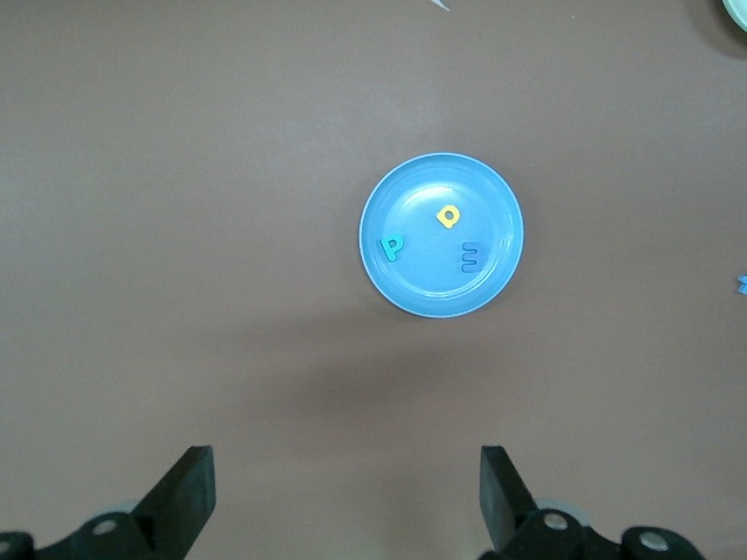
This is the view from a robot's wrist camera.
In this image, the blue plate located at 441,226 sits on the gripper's right.
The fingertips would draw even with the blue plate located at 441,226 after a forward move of 40.5 centimeters.
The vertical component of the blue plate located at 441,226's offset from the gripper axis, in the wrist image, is 9.9 centimeters up.
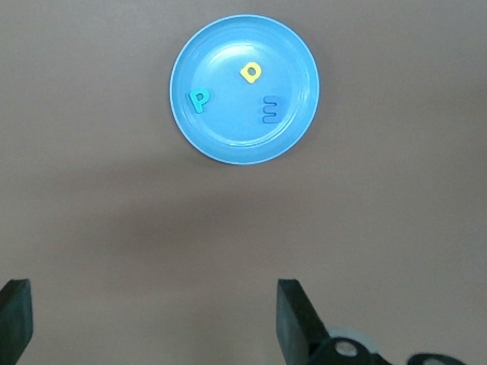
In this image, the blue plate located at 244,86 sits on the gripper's right.
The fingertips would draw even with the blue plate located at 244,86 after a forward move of 41.1 centimeters.
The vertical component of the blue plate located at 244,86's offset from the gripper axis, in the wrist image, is 8.8 centimeters up.
